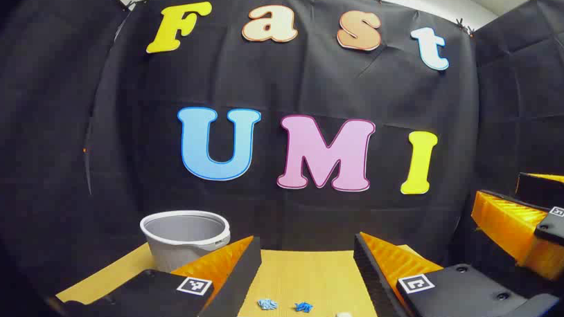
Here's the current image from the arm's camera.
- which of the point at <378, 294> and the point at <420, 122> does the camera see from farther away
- the point at <420, 122>
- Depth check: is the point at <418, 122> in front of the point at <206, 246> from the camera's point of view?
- no
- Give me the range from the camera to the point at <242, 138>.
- 775 millimetres
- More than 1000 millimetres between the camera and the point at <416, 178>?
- no
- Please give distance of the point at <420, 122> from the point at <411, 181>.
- 285 millimetres
